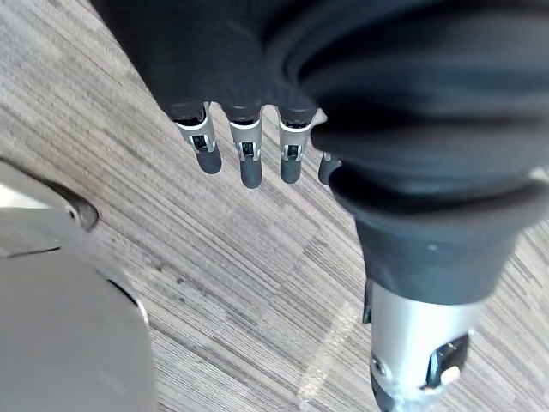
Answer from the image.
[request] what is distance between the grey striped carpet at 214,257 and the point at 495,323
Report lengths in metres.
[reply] about 0.854 m
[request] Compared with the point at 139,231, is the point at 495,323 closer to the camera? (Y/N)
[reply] N
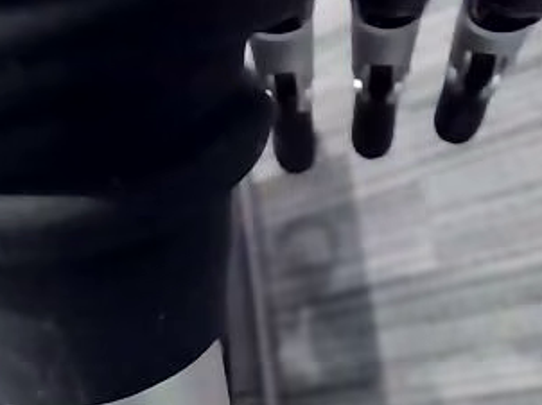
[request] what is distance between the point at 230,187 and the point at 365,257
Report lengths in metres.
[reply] about 0.651 m
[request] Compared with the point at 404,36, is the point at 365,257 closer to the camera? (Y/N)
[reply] N
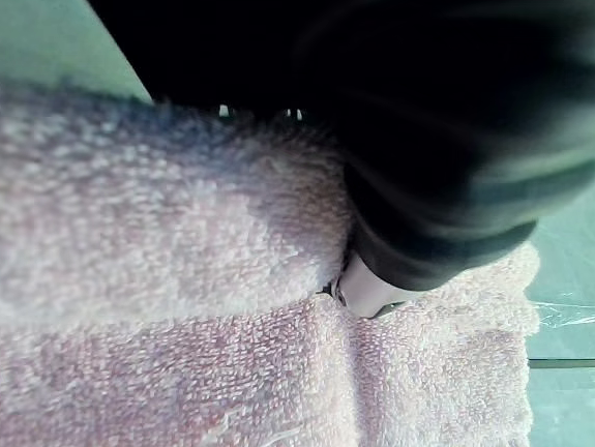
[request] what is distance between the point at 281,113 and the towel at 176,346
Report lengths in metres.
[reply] about 0.069 m
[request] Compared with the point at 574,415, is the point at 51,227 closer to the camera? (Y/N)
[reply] Y
